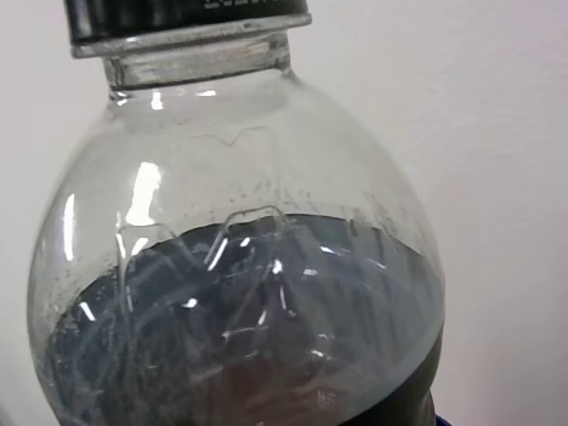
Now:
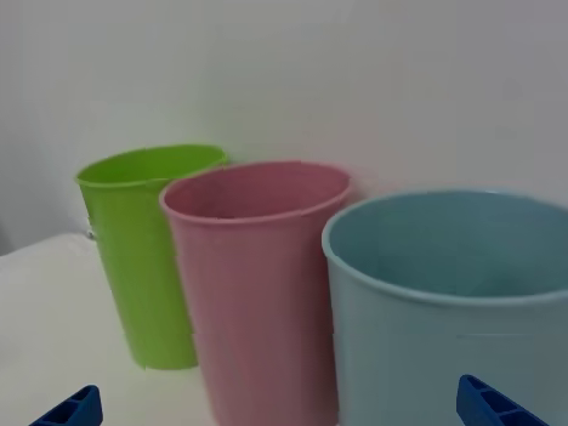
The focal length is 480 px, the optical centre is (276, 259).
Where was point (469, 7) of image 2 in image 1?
out of view
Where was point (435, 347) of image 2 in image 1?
out of view
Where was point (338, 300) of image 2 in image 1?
out of view
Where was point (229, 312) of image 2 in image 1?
out of view
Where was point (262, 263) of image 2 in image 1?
out of view
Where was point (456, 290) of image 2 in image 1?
out of view
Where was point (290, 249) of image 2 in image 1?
out of view
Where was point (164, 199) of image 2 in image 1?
out of view
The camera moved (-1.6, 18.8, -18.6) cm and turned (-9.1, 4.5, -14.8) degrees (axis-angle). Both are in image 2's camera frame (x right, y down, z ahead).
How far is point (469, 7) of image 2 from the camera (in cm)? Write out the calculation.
Same point in image 1: out of view, so can't triangulate
Depth by eye ≈ 32.6 cm
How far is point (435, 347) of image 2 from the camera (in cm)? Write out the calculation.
Same point in image 1: out of view, so can't triangulate
Depth by eye ≈ 23.2 cm
